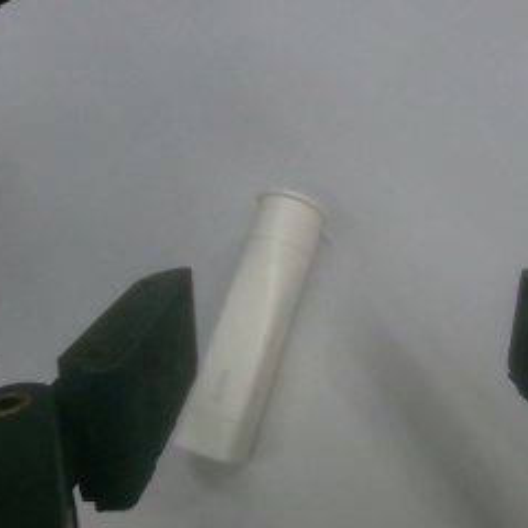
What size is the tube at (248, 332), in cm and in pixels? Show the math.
Actual span ≈ 8.9 cm
Edges: (207, 458), (294, 193)
Span in the image = sqrt((294 - 207)^2 + (458 - 193)^2) = 279 px
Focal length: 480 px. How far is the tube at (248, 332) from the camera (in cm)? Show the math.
Depth = focal length * actual span / span in the image = 480 * 8.9 / 279 = 15.3 cm
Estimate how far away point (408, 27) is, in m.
0.221
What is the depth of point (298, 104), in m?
0.213
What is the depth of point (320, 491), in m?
0.149
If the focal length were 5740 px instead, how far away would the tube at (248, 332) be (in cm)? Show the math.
Depth = focal length * actual span / span in the image = 5740 * 8.9 / 279 = 183.1 cm
